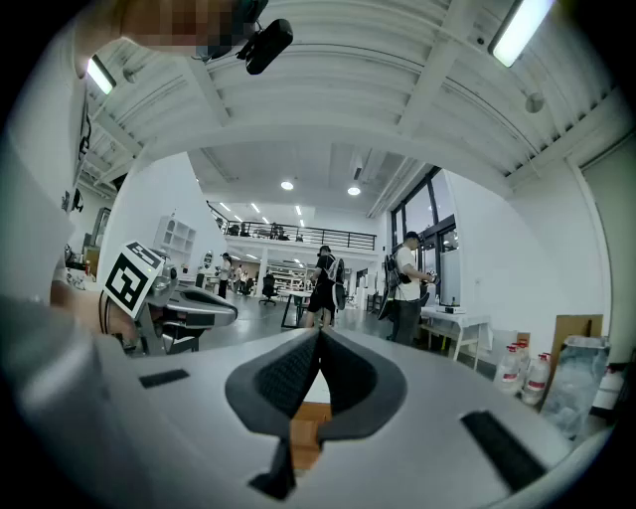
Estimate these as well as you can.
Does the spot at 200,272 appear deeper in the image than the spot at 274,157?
no

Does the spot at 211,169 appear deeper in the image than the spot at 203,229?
yes

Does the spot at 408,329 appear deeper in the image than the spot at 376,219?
no

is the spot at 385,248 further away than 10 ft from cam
yes

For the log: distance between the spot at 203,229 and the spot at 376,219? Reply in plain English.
They're about 24.8 ft apart.

